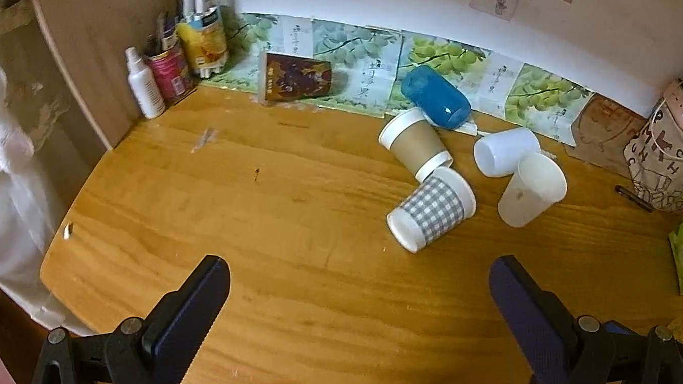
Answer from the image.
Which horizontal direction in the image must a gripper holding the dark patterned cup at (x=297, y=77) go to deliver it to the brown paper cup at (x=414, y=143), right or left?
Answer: Right.
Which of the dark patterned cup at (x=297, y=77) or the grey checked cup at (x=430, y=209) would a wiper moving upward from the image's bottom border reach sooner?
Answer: The grey checked cup.
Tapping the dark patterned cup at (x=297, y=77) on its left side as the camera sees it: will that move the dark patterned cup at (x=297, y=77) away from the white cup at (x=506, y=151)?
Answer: No.
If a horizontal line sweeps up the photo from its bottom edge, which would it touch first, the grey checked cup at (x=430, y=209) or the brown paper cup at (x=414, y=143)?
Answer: The grey checked cup.
